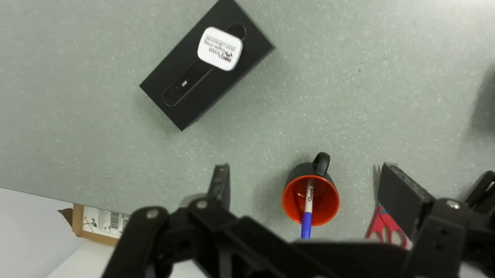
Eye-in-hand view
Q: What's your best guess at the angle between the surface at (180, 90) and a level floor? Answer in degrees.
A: 4
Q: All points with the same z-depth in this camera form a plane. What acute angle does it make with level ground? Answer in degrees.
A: 19
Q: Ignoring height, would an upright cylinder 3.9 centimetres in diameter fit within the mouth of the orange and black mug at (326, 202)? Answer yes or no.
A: Yes
